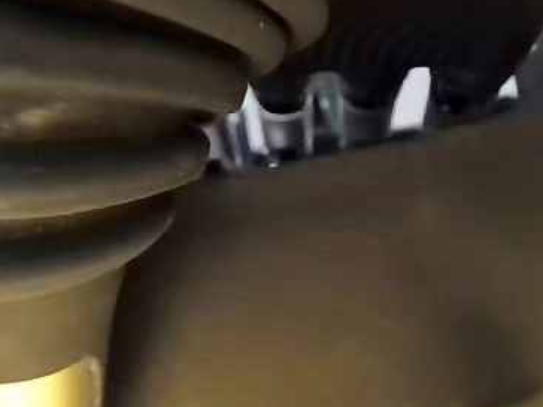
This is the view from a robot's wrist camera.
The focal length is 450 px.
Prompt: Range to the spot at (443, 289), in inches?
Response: 3.3 inches, roughly.

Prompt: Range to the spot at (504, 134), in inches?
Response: 3.0 inches, roughly.

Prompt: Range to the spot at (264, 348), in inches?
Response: 3.3 inches, roughly.

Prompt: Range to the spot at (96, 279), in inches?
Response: 2.6 inches, roughly.

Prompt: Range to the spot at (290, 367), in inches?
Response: 3.4 inches, roughly.

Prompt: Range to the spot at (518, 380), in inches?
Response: 3.6 inches, roughly.

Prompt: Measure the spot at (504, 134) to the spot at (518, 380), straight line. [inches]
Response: Estimated: 2.1 inches.

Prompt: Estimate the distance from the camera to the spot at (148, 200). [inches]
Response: Looks like 2.7 inches.

